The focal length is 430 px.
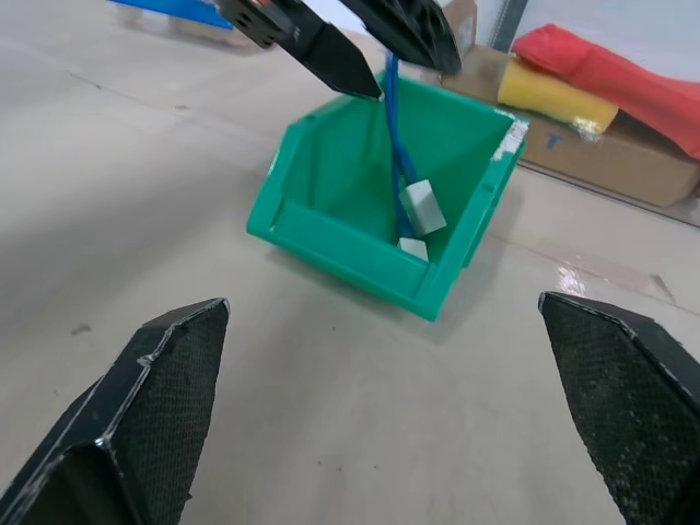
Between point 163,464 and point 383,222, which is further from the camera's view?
point 383,222

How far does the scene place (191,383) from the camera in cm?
7.9

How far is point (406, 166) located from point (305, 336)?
15.0cm

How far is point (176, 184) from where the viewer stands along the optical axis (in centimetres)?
30.3

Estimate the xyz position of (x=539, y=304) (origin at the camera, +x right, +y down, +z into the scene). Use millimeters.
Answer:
(46, 10, 102)

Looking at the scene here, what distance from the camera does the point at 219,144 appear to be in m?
0.350

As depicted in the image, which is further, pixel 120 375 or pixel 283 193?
pixel 283 193

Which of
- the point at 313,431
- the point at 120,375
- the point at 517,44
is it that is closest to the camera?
the point at 120,375

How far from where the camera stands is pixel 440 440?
19.6 cm

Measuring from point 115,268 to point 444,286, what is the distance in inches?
7.05

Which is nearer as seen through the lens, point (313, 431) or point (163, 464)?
point (163, 464)

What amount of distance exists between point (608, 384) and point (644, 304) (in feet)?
0.868

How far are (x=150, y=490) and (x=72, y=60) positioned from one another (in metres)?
0.493

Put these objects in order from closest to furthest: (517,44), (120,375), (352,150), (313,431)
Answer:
(120,375)
(313,431)
(352,150)
(517,44)

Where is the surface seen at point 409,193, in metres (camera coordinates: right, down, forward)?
(0.040, -0.045, 0.280)

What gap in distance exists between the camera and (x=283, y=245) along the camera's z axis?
240 mm

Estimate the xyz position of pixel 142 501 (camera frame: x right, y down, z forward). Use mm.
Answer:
(-30, 34, 61)

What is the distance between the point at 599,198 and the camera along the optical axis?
0.387 meters

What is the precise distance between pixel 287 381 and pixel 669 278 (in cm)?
29.1

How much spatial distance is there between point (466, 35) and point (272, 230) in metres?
0.334

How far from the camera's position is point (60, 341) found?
199mm

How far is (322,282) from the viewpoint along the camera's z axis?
25.6 centimetres

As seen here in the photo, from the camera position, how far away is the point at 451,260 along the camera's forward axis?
0.709 ft
